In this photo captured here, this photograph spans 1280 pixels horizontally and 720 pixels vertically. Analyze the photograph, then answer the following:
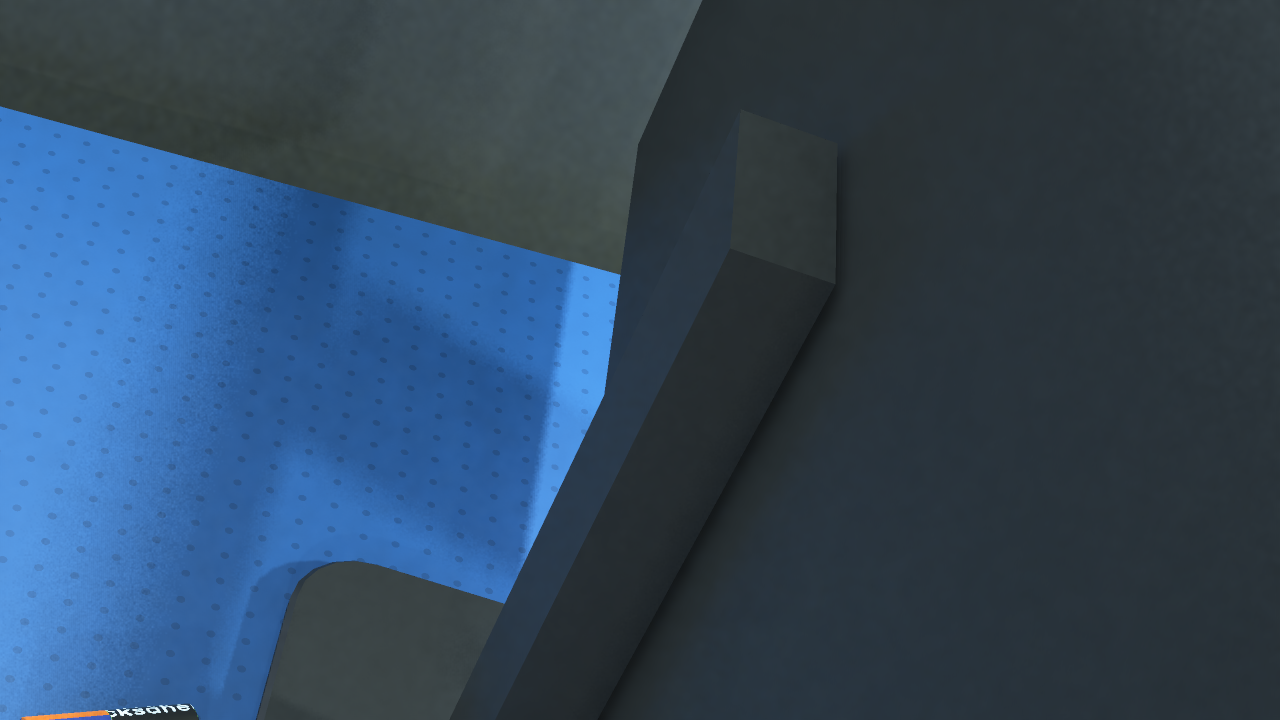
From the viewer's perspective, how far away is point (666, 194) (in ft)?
2.506

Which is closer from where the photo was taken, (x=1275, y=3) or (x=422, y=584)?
(x=1275, y=3)

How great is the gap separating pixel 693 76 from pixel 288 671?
0.256 m

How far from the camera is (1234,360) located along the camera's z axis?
0.279m

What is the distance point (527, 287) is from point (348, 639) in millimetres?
222

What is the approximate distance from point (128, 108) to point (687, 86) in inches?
10.90

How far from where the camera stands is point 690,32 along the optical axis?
0.832 m

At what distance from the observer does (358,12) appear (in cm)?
91.0

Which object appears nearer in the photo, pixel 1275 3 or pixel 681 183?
pixel 1275 3

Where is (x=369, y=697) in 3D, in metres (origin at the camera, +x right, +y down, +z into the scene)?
(-0.087, 0.108, 0.706)

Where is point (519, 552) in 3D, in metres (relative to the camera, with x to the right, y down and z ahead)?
(-0.043, 0.069, 0.791)

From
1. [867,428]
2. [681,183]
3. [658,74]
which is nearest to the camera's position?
[867,428]

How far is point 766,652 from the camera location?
45.0cm

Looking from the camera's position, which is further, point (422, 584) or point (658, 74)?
point (658, 74)

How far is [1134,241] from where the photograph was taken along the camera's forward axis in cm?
32.6

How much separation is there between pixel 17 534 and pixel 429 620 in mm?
137

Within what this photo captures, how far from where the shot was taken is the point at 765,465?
50.1cm

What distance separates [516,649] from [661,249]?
7.47 inches

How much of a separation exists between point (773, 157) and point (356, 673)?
276 mm

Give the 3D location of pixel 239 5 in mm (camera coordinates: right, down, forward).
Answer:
(-165, -146, 907)

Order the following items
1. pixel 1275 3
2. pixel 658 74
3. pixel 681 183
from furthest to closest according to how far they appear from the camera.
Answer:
pixel 658 74
pixel 681 183
pixel 1275 3

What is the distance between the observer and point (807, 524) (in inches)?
17.75

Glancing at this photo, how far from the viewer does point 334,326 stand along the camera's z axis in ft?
2.765
